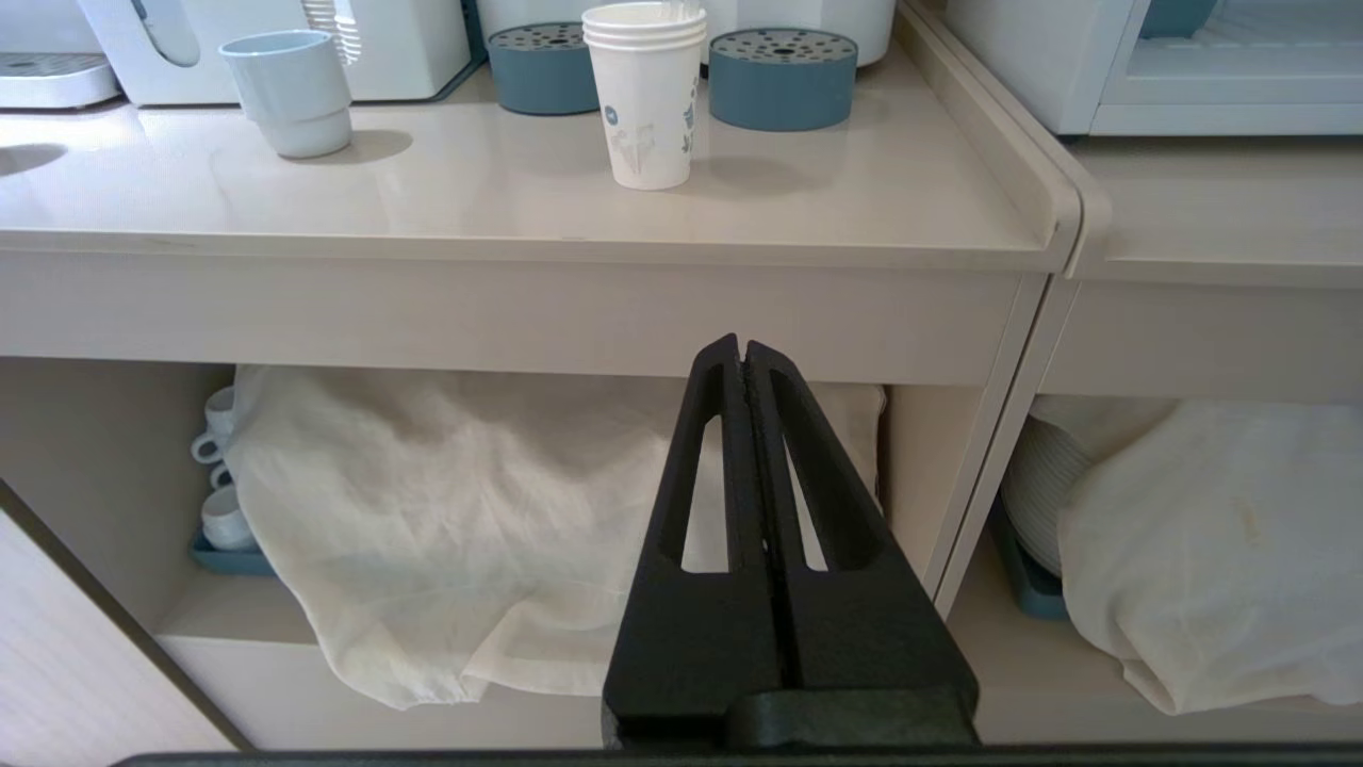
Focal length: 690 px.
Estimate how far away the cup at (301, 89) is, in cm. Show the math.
True size ≈ 7.3 cm
Endpoints: (243, 109), (344, 76)
Apparent size = √((344 - 243)² + (109 - 76)²) = 106 px
Distance = focal length · true size / apparent size = 690 · 7.3 / 106 = 47.5 cm
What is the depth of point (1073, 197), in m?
0.371
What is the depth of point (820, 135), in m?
0.530
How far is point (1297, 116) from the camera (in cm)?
46.9
